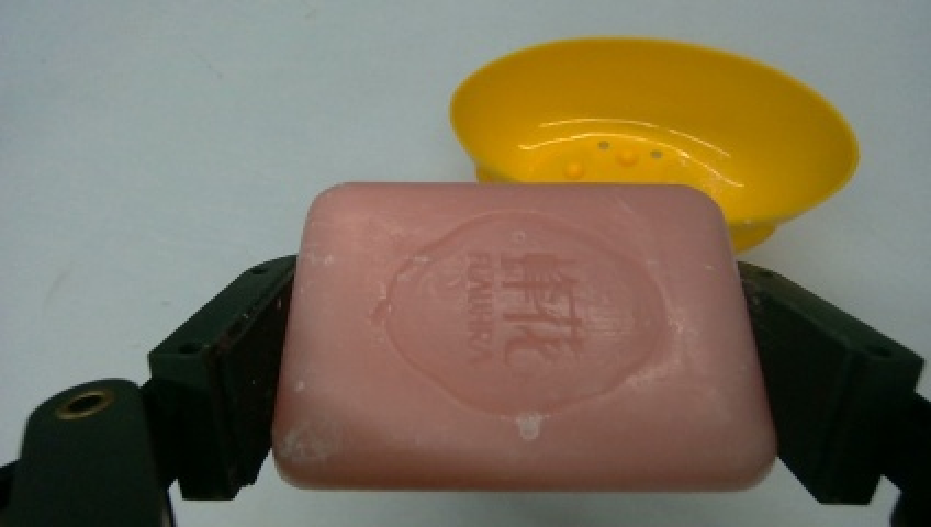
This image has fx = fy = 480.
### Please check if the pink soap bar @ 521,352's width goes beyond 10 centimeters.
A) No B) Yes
A)

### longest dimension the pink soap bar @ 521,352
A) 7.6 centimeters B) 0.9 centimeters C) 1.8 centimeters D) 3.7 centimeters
A)

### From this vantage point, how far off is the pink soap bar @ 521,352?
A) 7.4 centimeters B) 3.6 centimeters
A)

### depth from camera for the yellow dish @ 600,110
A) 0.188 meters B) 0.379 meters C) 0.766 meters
A)

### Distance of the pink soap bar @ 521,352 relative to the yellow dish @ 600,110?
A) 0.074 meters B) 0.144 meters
B)

